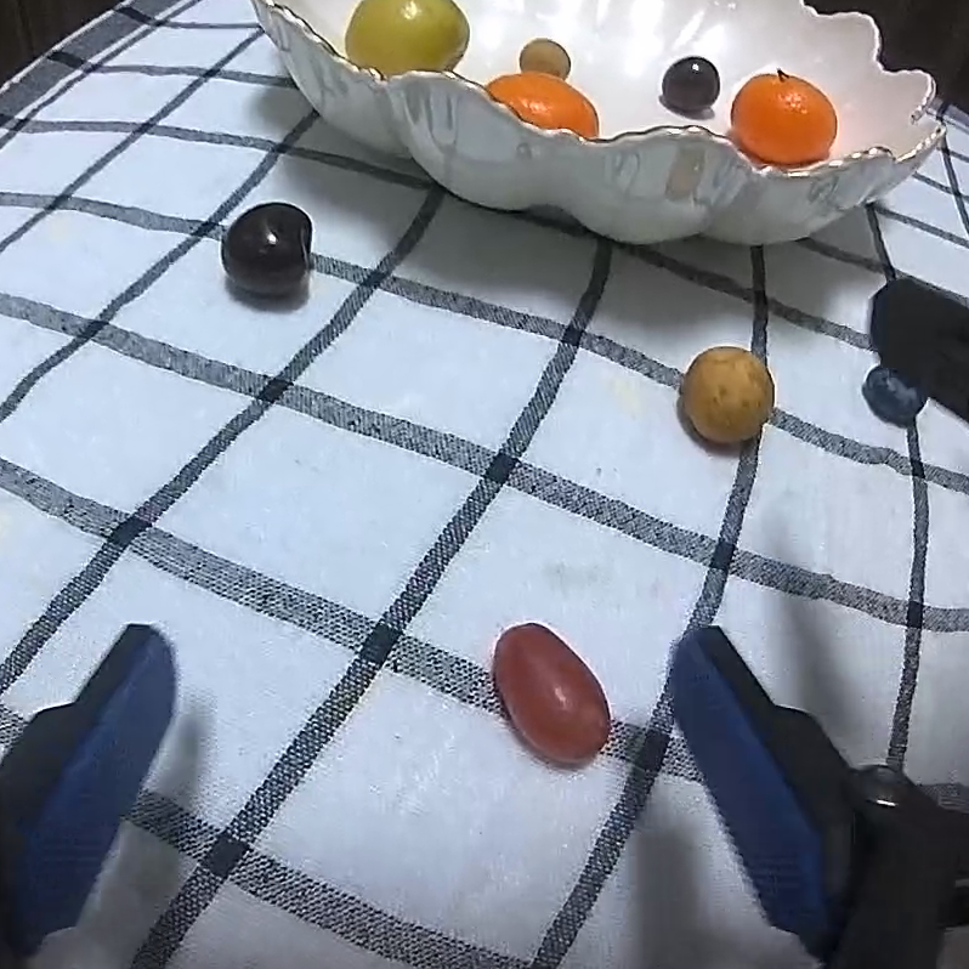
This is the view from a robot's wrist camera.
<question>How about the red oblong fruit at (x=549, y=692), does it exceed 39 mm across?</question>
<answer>no</answer>
